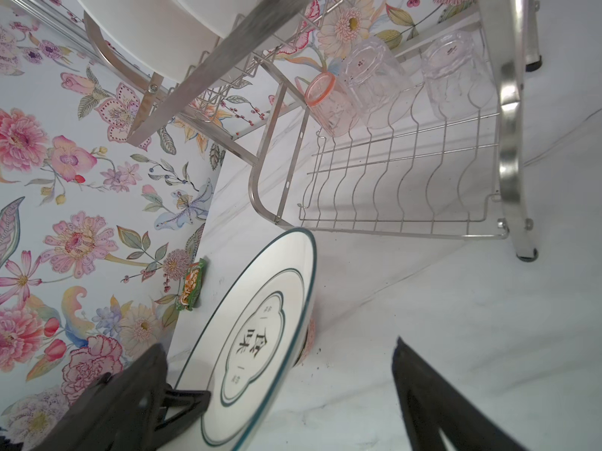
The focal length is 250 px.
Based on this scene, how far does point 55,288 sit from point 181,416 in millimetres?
607

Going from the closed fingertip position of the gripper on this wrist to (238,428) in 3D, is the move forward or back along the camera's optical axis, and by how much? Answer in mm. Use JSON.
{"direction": "forward", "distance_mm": 66}

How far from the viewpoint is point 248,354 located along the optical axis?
20.6 centimetres

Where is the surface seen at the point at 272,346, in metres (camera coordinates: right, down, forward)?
(-0.022, 0.082, 0.187)

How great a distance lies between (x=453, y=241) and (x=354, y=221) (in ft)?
0.461

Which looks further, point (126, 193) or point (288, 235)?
point (126, 193)

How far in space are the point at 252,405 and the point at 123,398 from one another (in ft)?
0.388

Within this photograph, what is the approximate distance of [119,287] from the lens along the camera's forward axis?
65.7 cm

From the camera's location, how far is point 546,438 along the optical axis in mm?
245

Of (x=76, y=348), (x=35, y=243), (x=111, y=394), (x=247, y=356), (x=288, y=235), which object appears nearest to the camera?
(x=111, y=394)

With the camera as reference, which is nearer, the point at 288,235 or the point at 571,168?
the point at 288,235

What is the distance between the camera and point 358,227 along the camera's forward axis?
42.6cm

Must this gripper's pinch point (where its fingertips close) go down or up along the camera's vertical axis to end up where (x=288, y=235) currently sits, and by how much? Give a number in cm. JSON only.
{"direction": "up", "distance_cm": 3.8}

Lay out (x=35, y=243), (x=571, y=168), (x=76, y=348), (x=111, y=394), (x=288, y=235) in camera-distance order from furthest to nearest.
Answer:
(x=76, y=348), (x=35, y=243), (x=571, y=168), (x=288, y=235), (x=111, y=394)

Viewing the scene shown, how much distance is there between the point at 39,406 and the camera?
535mm

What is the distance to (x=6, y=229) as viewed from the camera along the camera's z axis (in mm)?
495

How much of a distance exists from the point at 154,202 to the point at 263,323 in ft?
2.217

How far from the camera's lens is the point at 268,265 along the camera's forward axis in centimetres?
26.2

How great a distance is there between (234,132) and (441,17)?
645 millimetres

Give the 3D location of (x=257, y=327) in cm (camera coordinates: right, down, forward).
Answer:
(-4.0, 8.4, 22.4)

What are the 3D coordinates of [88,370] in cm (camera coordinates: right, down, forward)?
(-53.7, 34.3, 60.2)

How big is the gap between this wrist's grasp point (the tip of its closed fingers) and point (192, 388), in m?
0.212

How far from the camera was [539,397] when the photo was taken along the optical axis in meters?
0.253

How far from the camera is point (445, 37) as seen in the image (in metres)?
0.286

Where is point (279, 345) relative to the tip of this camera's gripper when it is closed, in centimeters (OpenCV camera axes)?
(-0.6, 3.2, 8.5)

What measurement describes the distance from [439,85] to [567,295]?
23.1 cm

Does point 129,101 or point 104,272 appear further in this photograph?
point 129,101
